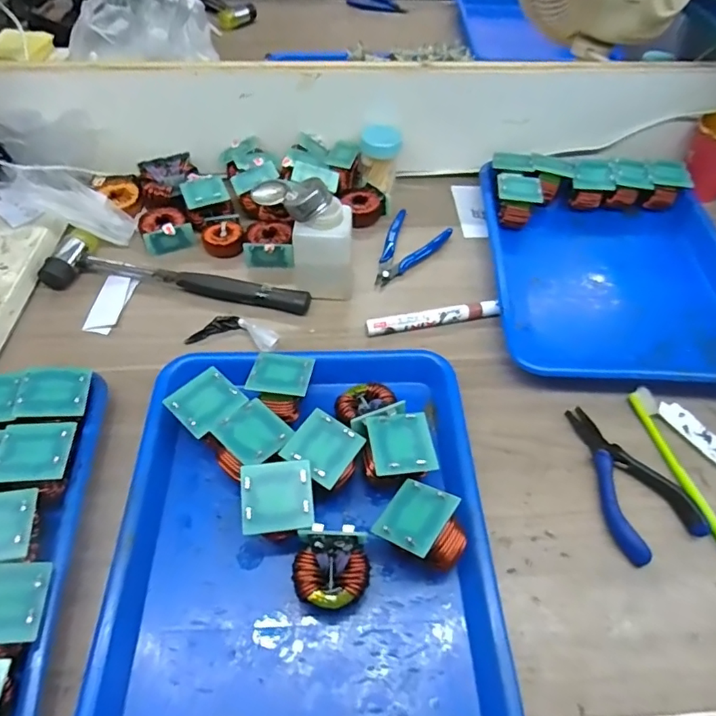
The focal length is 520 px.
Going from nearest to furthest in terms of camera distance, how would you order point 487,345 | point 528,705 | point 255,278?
point 528,705 < point 487,345 < point 255,278

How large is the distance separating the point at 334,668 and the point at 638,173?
615 millimetres

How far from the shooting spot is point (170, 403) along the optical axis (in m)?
0.387

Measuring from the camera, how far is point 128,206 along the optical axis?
585 millimetres

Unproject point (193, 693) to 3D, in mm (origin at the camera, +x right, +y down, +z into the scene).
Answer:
(-100, 203, 312)

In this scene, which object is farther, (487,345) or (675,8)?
(675,8)

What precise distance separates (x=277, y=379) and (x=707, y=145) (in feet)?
1.979

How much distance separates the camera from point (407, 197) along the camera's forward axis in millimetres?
653

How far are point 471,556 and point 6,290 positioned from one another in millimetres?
476

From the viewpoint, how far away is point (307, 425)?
378 mm

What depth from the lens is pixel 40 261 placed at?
0.521 metres

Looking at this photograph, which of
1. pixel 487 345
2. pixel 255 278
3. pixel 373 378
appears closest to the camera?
pixel 373 378

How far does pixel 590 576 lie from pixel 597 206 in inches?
17.76

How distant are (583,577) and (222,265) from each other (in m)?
0.452

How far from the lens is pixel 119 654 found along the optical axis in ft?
1.022

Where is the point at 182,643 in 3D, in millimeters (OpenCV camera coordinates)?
(-112, 182, 328)

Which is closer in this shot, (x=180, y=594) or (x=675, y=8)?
(x=180, y=594)

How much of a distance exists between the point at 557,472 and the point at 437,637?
0.161 meters

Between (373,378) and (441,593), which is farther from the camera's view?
(373,378)

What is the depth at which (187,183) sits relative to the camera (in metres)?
0.577

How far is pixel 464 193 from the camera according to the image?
0.653 m

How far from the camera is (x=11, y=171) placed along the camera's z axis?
52.7cm

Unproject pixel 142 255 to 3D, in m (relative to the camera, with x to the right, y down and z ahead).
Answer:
(-0.239, -0.114, 0.572)
